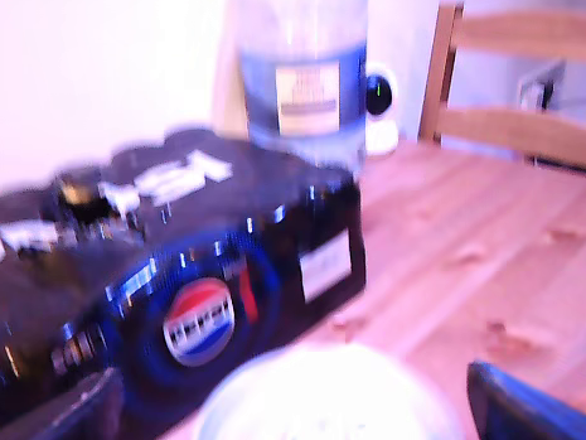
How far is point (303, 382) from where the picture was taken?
0.410 feet

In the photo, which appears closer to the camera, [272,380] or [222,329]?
[272,380]

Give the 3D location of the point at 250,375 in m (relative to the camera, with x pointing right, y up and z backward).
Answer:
(-0.010, -0.036, -0.129)

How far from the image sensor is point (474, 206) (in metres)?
0.682

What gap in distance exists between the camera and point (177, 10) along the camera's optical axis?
64.0cm

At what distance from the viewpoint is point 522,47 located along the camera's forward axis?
0.846m

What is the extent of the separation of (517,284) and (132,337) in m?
0.359

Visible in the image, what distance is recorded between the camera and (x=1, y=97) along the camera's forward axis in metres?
0.530

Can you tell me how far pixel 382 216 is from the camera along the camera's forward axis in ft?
2.220

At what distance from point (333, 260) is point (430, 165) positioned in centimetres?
35.5

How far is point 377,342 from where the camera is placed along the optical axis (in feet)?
1.569

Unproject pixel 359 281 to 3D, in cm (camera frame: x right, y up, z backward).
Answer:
(6.2, -5.8, -53.1)

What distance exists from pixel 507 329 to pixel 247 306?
0.731 feet

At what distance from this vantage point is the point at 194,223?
434mm

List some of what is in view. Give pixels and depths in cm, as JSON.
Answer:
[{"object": "slatted wooden dining chair", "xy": [548, 81], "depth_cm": 152.6}]

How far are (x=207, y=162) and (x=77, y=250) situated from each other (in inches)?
6.85

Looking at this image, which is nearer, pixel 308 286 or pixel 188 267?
pixel 188 267

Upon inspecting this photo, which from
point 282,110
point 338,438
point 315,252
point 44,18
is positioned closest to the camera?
point 338,438
